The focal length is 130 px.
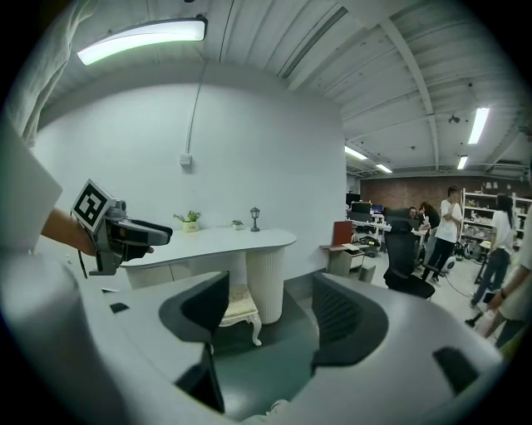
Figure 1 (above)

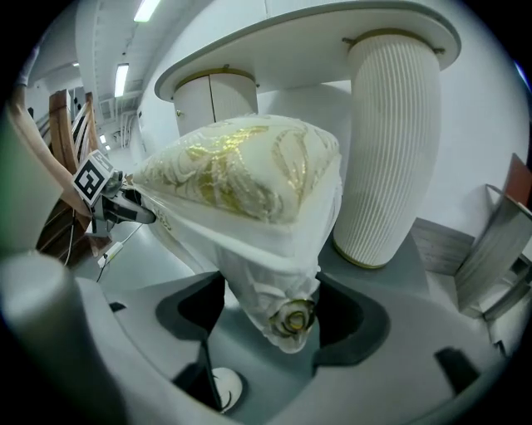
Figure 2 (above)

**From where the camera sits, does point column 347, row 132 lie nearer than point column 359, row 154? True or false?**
False

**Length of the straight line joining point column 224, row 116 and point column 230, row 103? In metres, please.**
About 0.06 metres

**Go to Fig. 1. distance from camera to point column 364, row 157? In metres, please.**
About 2.68 metres

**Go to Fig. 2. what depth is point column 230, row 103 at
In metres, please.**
About 0.39 metres

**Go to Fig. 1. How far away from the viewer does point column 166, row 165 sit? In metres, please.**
About 0.87 metres

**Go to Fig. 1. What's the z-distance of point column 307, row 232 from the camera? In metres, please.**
About 1.50 metres

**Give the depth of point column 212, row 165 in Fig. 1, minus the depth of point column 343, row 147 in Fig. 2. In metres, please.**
0.38 metres

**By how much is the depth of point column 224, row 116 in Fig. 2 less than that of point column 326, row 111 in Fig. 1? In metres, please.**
1.05 metres

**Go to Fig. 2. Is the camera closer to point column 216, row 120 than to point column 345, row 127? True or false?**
True

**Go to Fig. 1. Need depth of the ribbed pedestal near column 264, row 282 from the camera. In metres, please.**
About 0.80 metres

